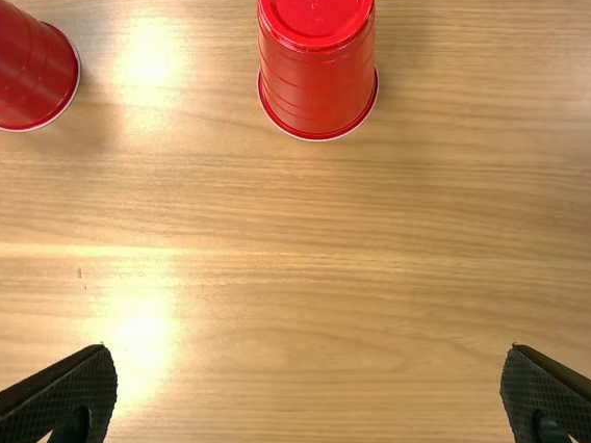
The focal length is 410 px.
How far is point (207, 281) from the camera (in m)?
0.32
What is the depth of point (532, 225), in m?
0.31
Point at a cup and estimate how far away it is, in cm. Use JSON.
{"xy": [316, 12], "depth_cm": 21.5}
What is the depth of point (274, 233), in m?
0.32
